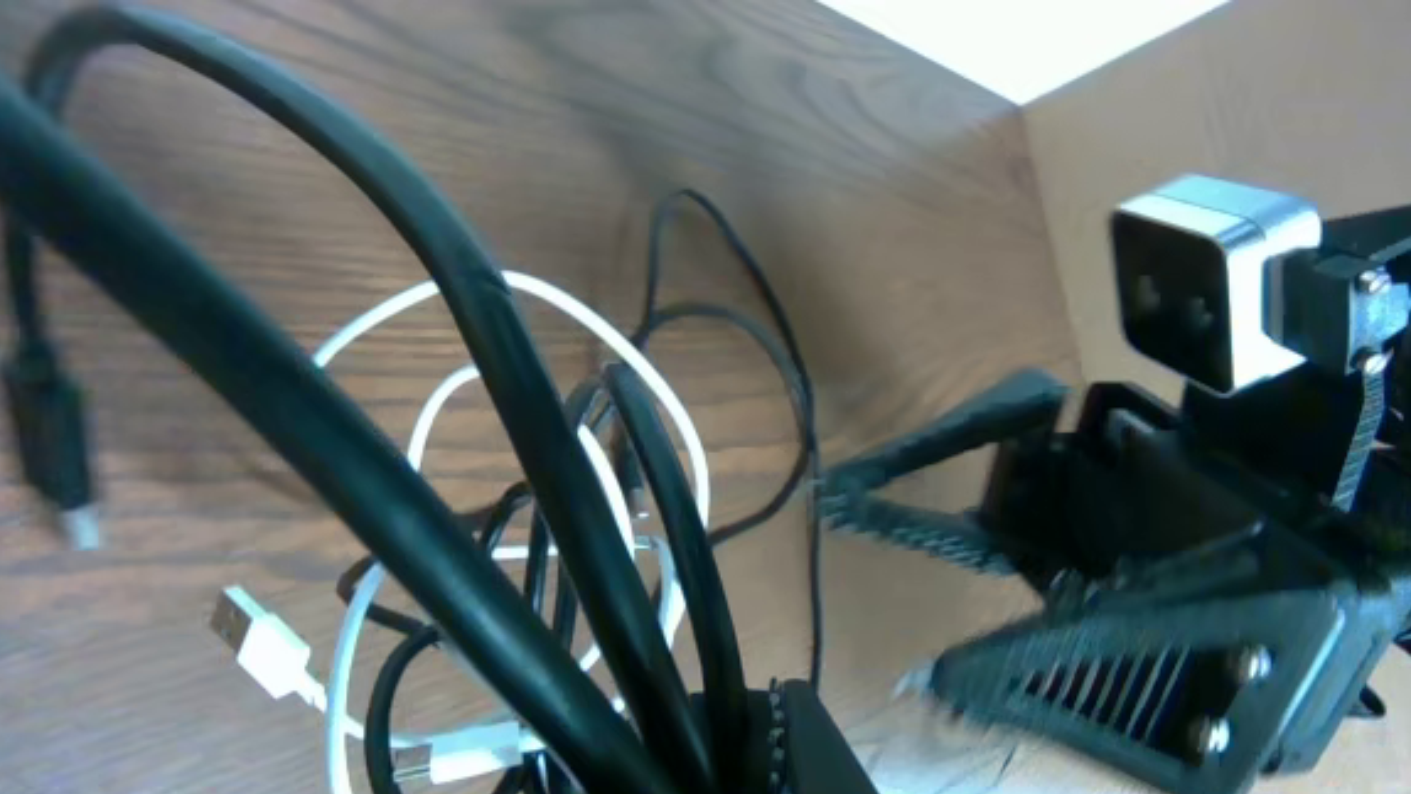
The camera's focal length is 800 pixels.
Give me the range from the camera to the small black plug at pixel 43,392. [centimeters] 23.3
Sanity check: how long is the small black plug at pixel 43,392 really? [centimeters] 5.9
